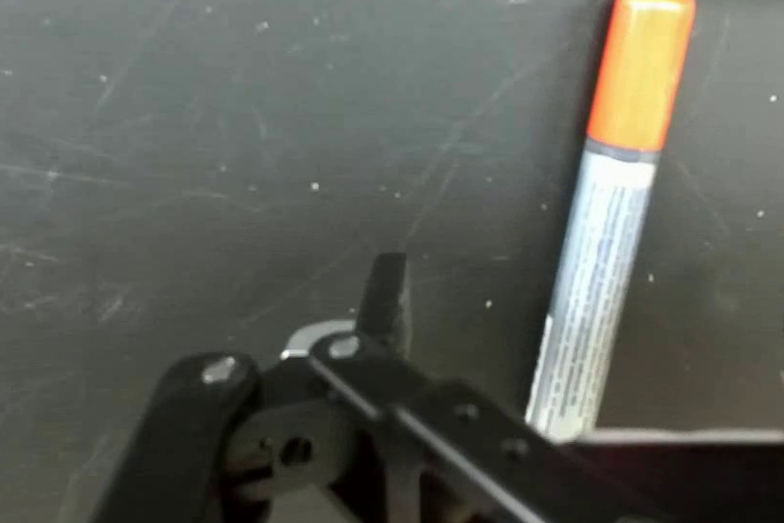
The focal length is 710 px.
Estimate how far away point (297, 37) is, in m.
0.162
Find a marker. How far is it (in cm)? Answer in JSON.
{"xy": [654, 8], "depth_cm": 15.7}
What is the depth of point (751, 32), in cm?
17.7
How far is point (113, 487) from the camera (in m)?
0.085
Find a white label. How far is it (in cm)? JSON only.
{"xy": [615, 181], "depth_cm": 16.8}
